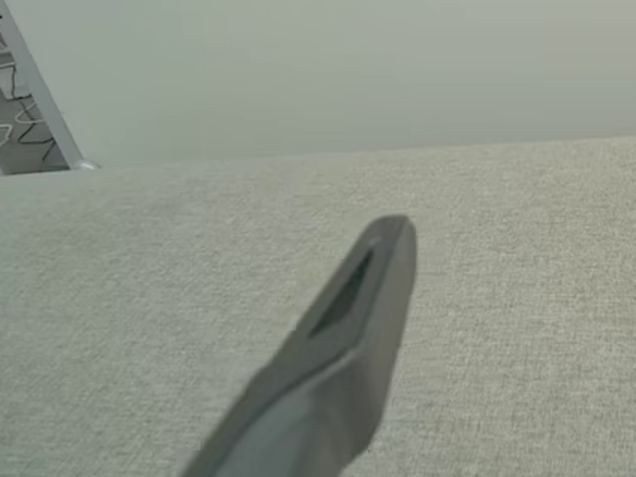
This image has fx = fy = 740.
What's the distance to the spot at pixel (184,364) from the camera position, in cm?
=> 35.3 cm.
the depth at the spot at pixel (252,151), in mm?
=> 863 mm.
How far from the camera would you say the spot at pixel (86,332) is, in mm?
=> 400 mm.
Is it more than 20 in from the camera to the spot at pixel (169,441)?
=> No.
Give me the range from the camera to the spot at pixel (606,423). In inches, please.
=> 9.8 in.
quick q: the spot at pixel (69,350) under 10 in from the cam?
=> No.
